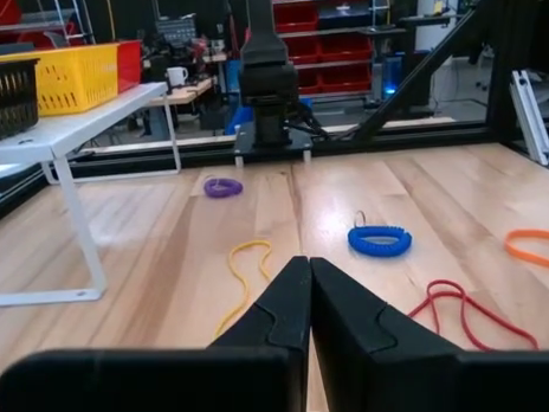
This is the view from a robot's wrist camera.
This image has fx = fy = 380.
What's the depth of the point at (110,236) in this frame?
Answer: About 43.3 centimeters.
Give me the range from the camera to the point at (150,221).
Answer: About 45.6 centimeters.
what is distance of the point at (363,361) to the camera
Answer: About 6.0 centimeters.
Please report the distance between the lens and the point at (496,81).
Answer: About 57.2 centimeters.
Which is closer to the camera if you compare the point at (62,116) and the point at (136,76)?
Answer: The point at (62,116).
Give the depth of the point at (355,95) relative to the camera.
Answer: About 386.4 centimeters.
